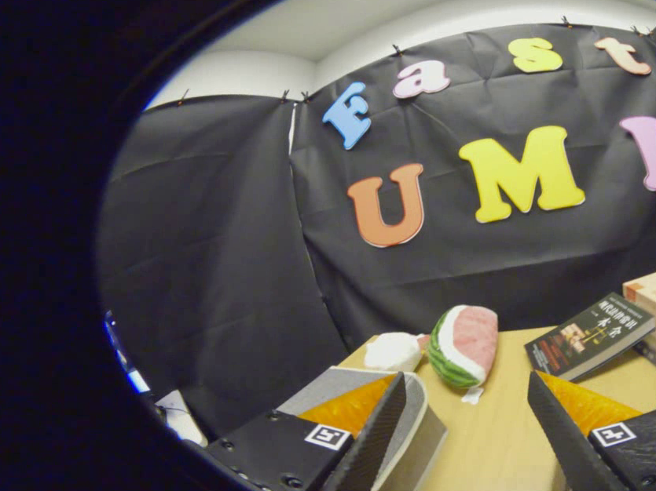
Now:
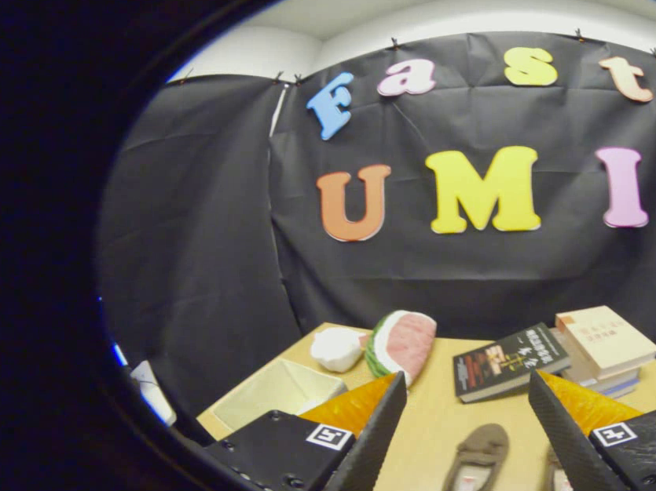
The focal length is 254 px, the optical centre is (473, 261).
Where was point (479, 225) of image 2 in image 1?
[524, 208]
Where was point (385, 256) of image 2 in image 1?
[430, 256]
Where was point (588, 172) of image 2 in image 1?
[616, 142]
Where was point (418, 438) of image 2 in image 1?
[509, 437]
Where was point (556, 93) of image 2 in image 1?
[566, 76]
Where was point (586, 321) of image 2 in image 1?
[654, 284]
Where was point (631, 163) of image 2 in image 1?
[653, 129]
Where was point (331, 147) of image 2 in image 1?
[356, 155]
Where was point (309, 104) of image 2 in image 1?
[325, 118]
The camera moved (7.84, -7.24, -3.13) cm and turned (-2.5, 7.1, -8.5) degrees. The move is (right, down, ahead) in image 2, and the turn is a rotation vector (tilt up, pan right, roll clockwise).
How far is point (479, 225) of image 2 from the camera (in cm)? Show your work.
Same point in image 1: (524, 208)
Lens distortion: too large to triangulate
Depth ≈ 80.3 cm
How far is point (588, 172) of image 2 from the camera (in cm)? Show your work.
Same point in image 1: (616, 142)
Lens distortion: too large to triangulate
Depth ≈ 70.8 cm
